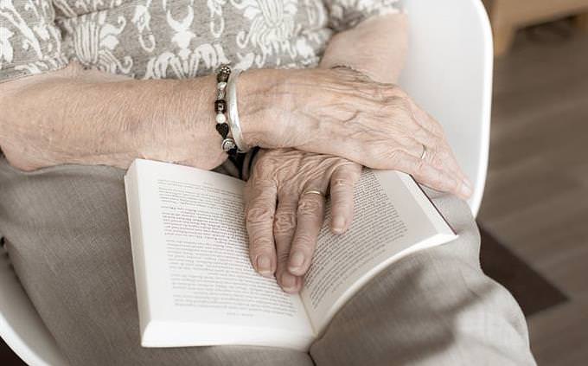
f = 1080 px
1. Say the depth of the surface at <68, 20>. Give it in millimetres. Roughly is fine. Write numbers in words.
nine hundred twenty-three millimetres
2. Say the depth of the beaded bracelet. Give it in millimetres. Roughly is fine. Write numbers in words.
eight hundred fifty-nine millimetres
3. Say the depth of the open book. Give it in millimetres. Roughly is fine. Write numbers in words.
seven hundred seventy-eight millimetres
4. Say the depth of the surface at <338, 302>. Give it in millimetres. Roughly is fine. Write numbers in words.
seven hundred sixty-nine millimetres
